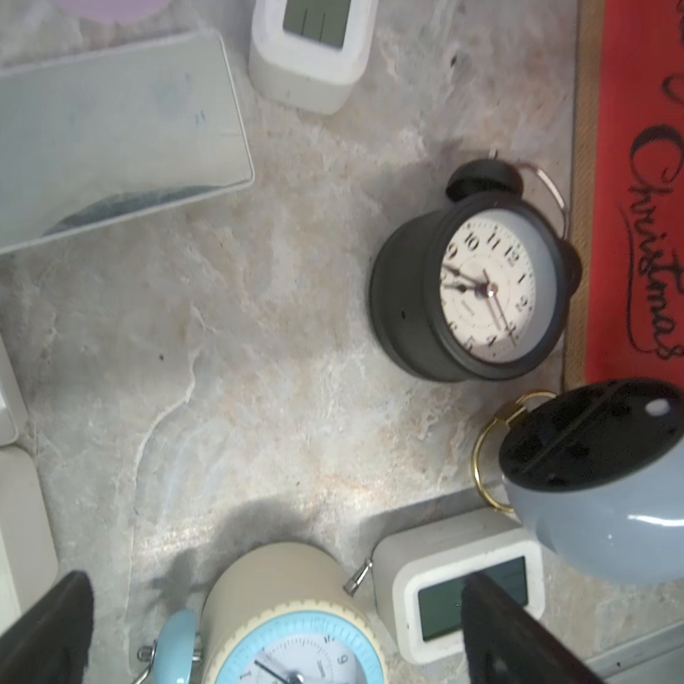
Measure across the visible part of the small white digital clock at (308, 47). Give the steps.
Physical size ≈ 5.4 cm
Edge pixels: (250, 44), (369, 52)
Size in the image = √((369 - 250)² + (52 - 44)²) = 119 px
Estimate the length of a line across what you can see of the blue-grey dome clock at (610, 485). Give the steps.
Physical size ≈ 8.8 cm
Edge pixels: (594, 384), (627, 582)
Size in the image = √((627 - 594)² + (582 - 384)²) = 201 px
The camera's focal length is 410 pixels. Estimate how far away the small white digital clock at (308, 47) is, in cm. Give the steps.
Depth = focal length · physical size / size in the image = 410 · 5.4 / 119 = 18.6 cm
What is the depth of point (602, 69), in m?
0.237
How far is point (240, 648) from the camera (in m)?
0.163
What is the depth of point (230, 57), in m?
0.202
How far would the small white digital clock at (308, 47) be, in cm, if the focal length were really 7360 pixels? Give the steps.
Depth = focal length · physical size / size in the image = 7360 · 5.4 / 119 = 334.0 cm
